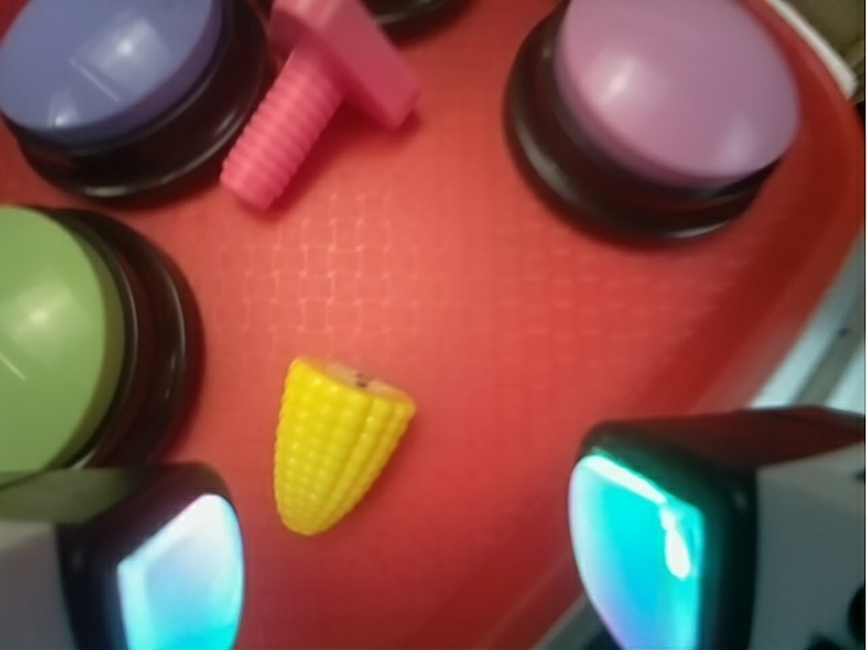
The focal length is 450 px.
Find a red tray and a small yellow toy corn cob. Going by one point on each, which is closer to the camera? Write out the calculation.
Red tray: pixel (411, 263), depth ≈ 13.5 cm
Small yellow toy corn cob: pixel (344, 420), depth ≈ 10.1 cm
Depths: 10.1 < 13.5
Closer to the camera: small yellow toy corn cob
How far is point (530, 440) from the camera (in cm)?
12.8
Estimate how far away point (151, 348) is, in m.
0.111
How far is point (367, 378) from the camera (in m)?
0.124
